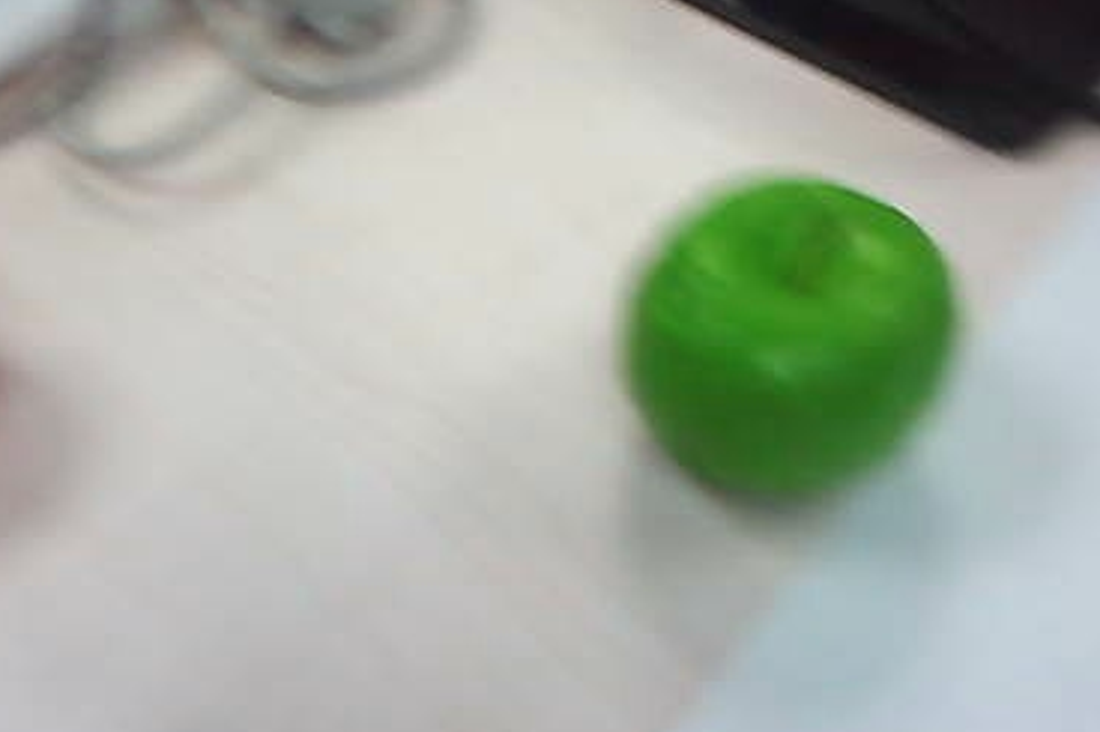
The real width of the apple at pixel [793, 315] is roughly 0.07 metres.
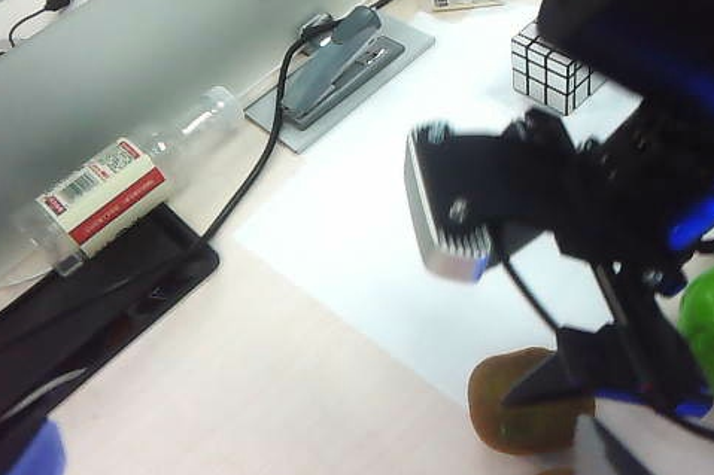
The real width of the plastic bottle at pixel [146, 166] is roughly 0.06 metres.
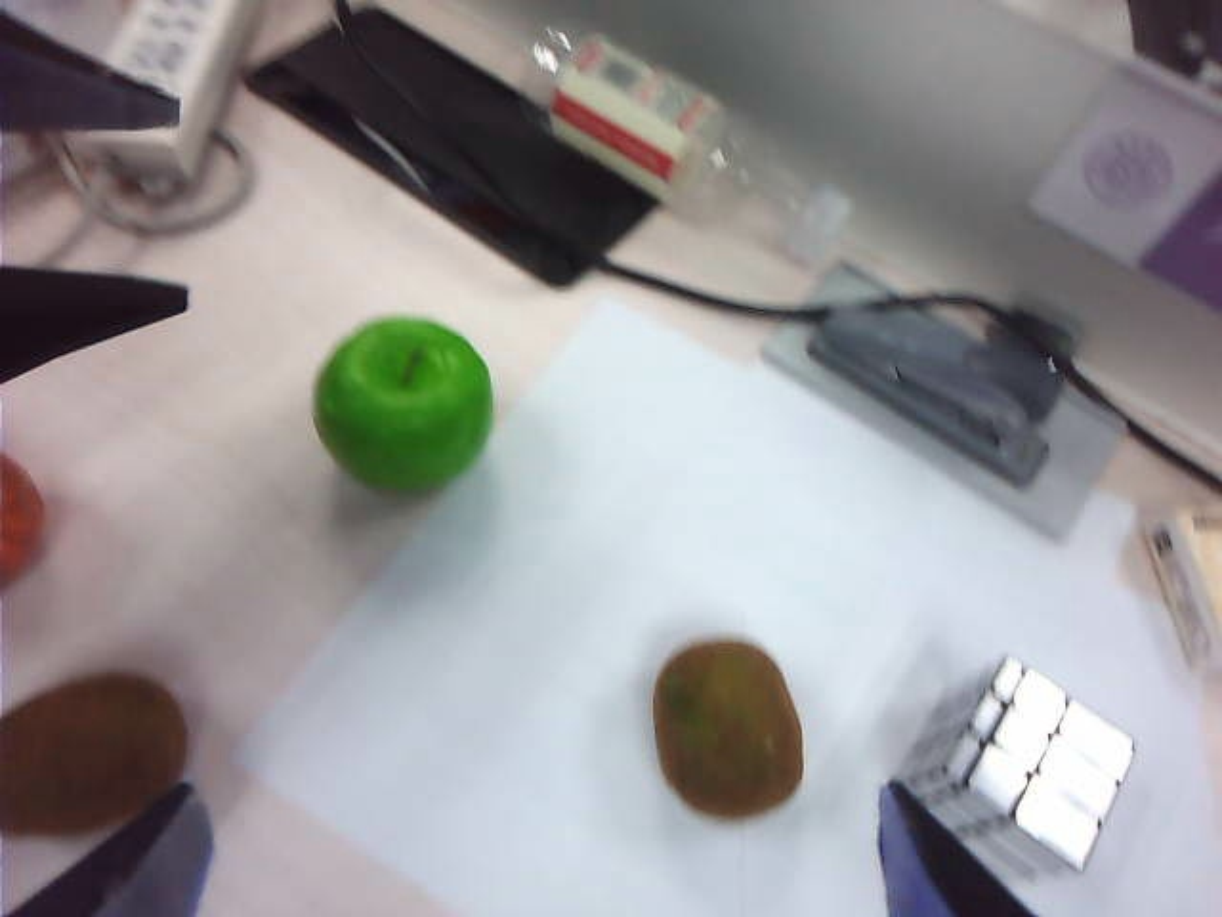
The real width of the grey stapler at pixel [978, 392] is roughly 0.05 metres.
